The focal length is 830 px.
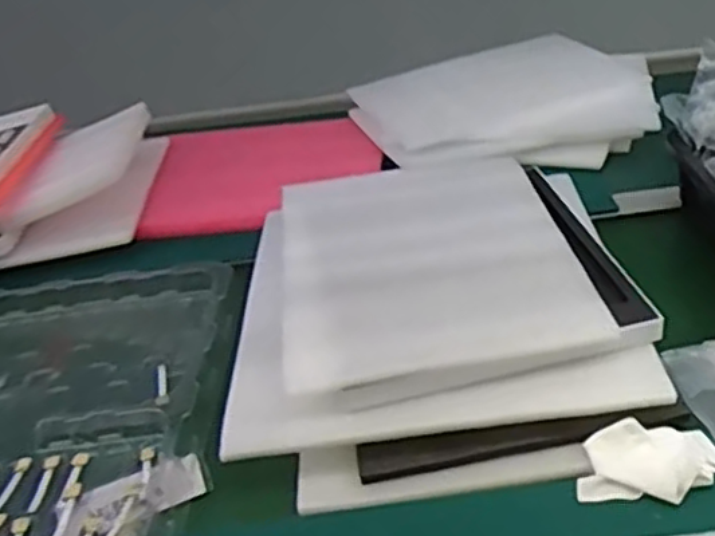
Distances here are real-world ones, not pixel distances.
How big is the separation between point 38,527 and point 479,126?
65.7cm

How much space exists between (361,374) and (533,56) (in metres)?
0.708

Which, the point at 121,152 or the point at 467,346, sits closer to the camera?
the point at 467,346

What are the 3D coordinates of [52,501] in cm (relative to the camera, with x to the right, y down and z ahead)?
(-22.2, 17.3, 63.5)

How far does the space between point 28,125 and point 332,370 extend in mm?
637

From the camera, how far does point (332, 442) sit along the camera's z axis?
23.58 inches

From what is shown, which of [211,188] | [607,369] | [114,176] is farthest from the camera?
[211,188]

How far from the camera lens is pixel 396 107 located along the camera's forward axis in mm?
1079

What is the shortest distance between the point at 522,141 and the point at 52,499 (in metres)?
0.638

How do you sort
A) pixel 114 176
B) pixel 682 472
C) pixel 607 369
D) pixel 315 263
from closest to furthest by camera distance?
1. pixel 682 472
2. pixel 607 369
3. pixel 315 263
4. pixel 114 176

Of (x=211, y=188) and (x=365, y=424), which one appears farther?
(x=211, y=188)

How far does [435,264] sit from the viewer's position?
0.714 metres

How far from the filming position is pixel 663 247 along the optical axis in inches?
33.25

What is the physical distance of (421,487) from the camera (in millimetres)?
591

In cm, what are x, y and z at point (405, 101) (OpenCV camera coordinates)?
(6.7, -21.9, 109.3)

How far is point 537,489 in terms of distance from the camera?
56.2 cm

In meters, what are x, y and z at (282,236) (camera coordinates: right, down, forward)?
(-0.068, -0.029, 0.795)

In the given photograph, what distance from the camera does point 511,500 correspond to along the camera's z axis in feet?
1.834

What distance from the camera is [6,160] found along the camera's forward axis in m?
0.984

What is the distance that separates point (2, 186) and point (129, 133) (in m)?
0.154

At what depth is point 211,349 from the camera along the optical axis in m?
0.744

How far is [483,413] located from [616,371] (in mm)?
102

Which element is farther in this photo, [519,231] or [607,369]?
[519,231]
